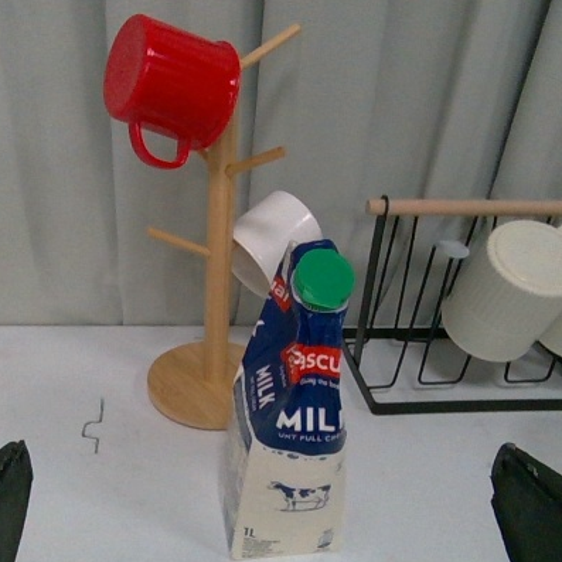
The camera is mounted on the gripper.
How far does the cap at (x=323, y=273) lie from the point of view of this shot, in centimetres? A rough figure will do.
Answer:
~28 cm.
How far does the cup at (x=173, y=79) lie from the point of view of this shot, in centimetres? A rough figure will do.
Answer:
~34 cm.
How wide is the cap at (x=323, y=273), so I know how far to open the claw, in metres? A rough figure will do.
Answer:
~0.03 m.
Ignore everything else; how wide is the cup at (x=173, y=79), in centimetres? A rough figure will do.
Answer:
~9 cm.
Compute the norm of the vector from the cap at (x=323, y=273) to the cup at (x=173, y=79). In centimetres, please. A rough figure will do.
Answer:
~16 cm.
